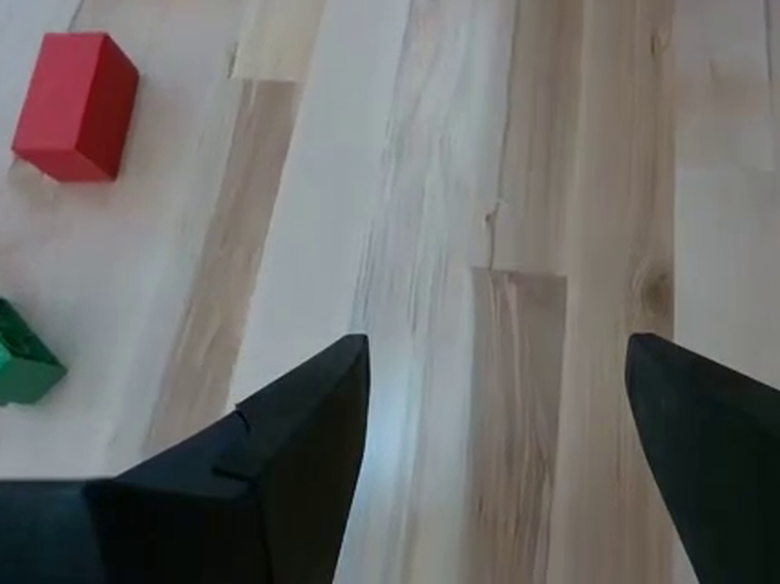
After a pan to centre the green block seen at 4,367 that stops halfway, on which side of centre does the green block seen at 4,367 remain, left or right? left
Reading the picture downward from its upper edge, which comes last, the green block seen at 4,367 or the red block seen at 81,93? the green block
